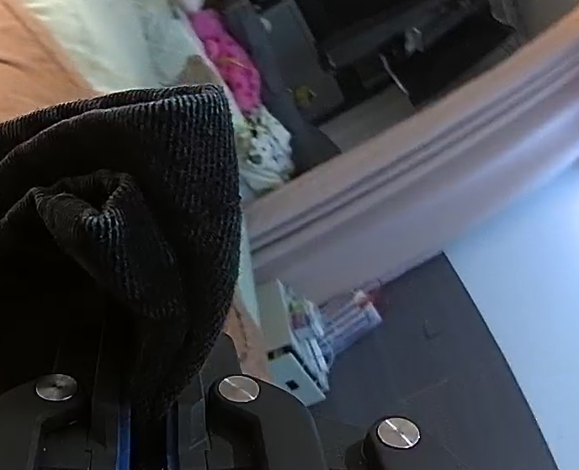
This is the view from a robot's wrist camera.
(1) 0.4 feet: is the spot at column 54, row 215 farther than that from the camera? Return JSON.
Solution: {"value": false}
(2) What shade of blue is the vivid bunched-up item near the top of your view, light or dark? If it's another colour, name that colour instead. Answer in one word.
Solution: Pink
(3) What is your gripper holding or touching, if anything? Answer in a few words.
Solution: A black ribbed cloth item
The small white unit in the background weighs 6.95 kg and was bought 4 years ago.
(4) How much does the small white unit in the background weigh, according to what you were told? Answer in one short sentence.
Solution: It weighs 6.95 kg.
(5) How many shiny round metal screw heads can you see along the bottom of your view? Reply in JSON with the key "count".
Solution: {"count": 3}
